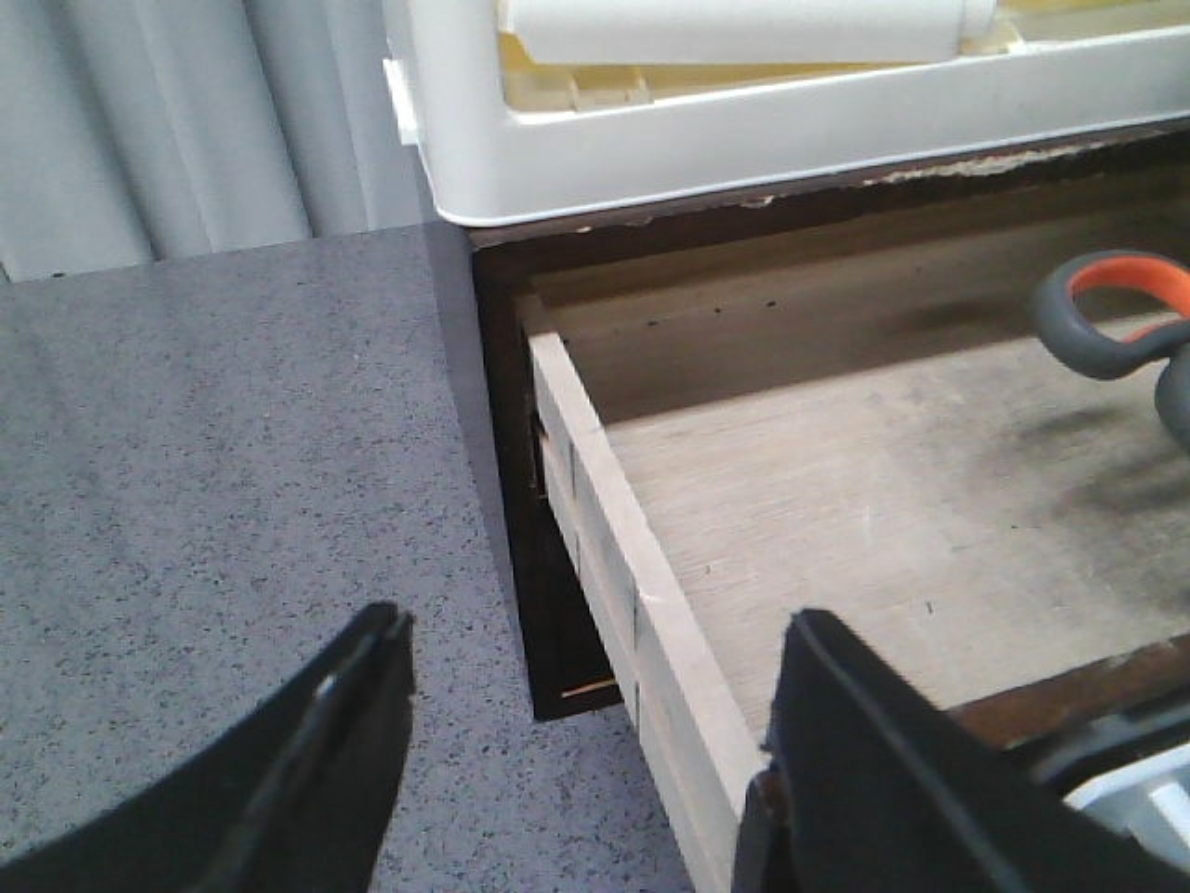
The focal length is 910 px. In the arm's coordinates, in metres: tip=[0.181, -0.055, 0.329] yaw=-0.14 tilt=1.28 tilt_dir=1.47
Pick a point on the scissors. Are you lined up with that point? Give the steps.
Scissors: pixel (1101, 358)
Where the gripper would land, going straight down: below the image
Error right in the image ≈ 0.132 m
Error up in the image ≈ 0.133 m
Image right, in the arm's axes = (cos(yaw), sin(yaw)) = (cos(-0.14), sin(-0.14)) = (0.990, -0.140)
Image up, in the arm's axes = (-sin(yaw), cos(yaw)) = (0.140, 0.990)
Move = error right × image right + error up × image up = 0.132 × (0.990, -0.140) + 0.133 × (0.140, 0.990) = (0.149, 0.113) m
Goal = tip + move = (0.181, -0.055) + (0.149, 0.113) = (0.330, 0.058) m
Length of the move = √(0.149² + 0.113²) = 0.187 m
Lined up (within 0.02 m)? 0.187 ≥ 0.02, so no
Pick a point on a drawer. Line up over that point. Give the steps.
Drawer: pixel (820, 417)
Where the gripper would land, going straight down: below the image
Error right in the image ≈ 0.072 m
Error up in the image ≈ 0.180 m
Image right, in the arm's axes = (cos(yaw), sin(yaw)) = (cos(-0.14), sin(-0.14)) = (0.990, -0.140)
Image up, in the arm's axes = (-sin(yaw), cos(yaw)) = (0.140, 0.990)
Move = error right × image right + error up × image up = 0.072 × (0.990, -0.140) + 0.180 × (0.140, 0.990) = (0.096, 0.168) m
Goal = tip + move = (0.181, -0.055) + (0.096, 0.168) = (0.277, 0.113) m
Length of the move = √(0.096² + 0.168²) = 0.193 m
Already lined up (within 0.02 m)? 0.193 ≥ 0.02, so no
